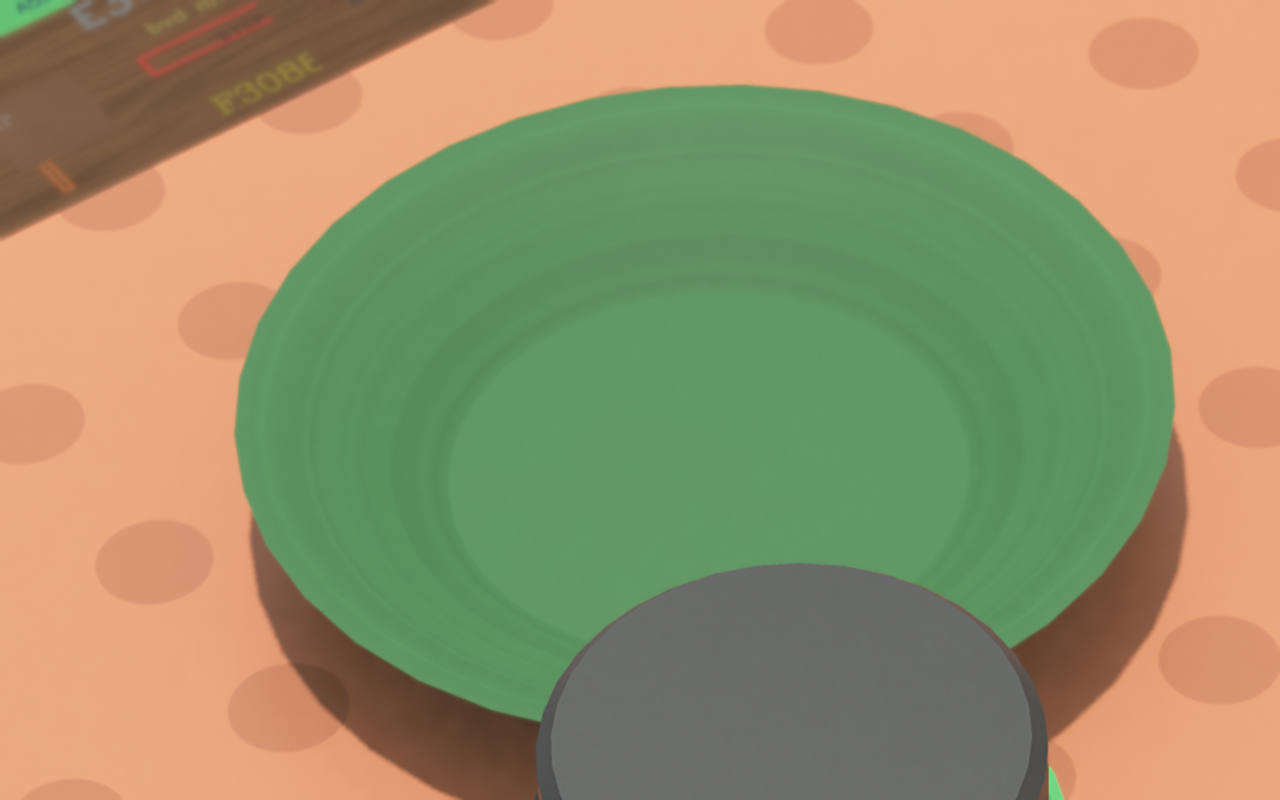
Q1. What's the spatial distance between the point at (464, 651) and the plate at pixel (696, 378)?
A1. around 8.1 cm

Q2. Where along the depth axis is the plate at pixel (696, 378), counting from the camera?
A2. around 97.4 cm

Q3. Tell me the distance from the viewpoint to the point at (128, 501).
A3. around 96.6 cm

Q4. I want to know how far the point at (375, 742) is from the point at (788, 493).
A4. around 8.1 cm

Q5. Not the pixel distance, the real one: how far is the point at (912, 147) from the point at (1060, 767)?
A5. around 12.7 cm

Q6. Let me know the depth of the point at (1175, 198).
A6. around 100.6 cm

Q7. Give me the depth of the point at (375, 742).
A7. around 92.4 cm

